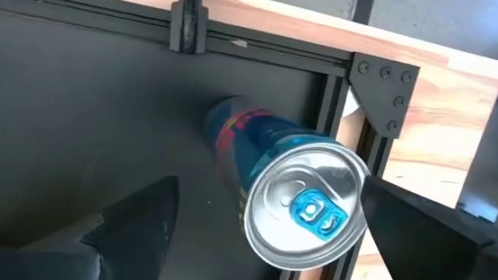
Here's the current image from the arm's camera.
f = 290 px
Measured at the fingertips, my distance to the blue-labelled can at (x=294, y=175) is 0.011 m.
